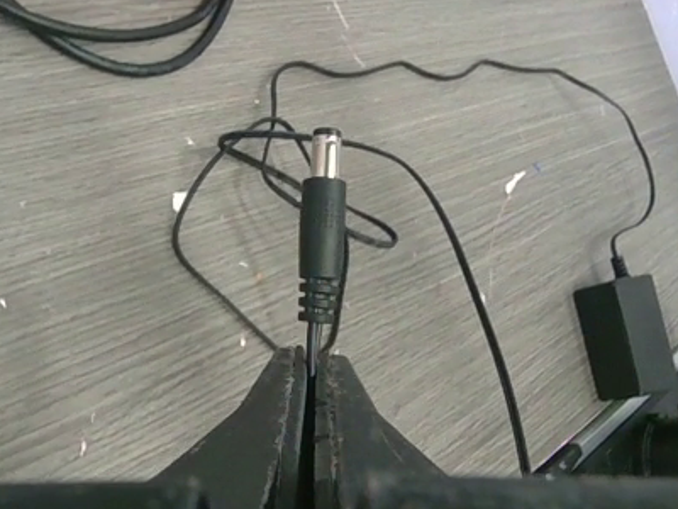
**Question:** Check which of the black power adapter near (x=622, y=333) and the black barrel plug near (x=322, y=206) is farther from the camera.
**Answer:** black power adapter

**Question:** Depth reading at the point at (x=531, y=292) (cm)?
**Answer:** 43.4

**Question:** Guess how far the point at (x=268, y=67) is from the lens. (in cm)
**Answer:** 34.7

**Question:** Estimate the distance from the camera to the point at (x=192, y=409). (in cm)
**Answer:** 27.5

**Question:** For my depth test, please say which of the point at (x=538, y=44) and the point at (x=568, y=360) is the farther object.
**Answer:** point at (x=538, y=44)

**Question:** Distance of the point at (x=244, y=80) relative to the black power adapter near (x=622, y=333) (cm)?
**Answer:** 26.6

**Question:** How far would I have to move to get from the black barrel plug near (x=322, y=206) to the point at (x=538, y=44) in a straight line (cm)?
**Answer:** 42.9

